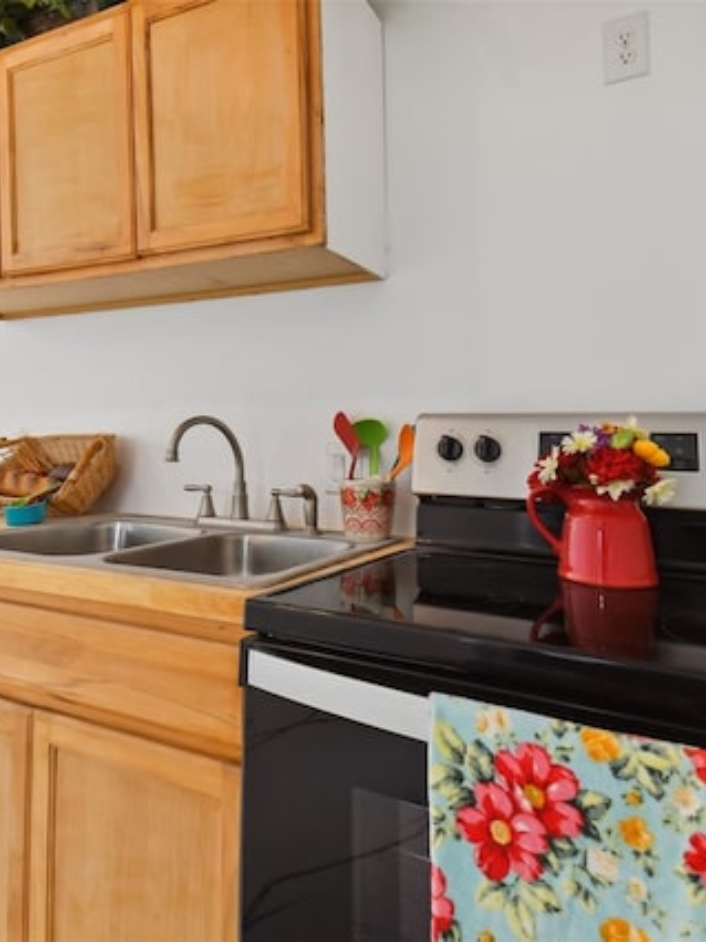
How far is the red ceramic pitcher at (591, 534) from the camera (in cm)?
95.5
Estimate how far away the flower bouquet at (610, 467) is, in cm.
94.1
